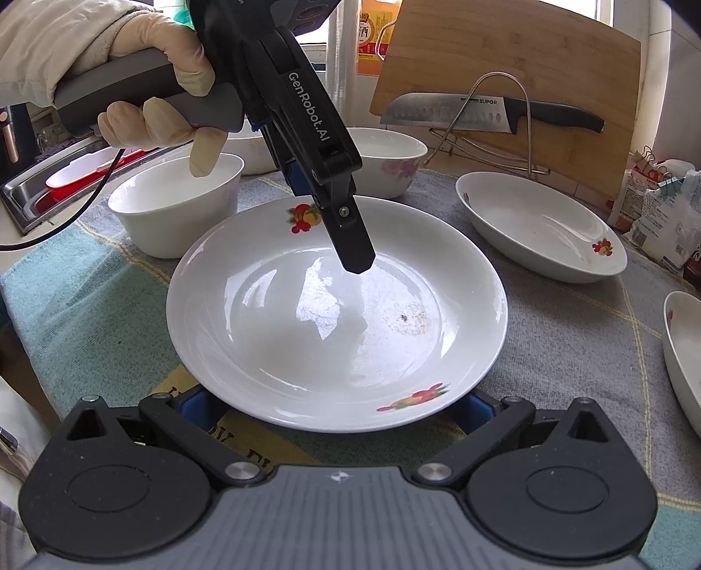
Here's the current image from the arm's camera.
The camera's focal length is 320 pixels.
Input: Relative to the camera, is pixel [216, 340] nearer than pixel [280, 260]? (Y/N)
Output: Y
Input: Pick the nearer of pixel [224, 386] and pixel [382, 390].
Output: pixel [224, 386]
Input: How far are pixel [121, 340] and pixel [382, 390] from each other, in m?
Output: 0.156
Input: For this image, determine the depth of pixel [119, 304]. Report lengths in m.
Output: 0.186
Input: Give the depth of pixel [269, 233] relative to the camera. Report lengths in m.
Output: 0.195
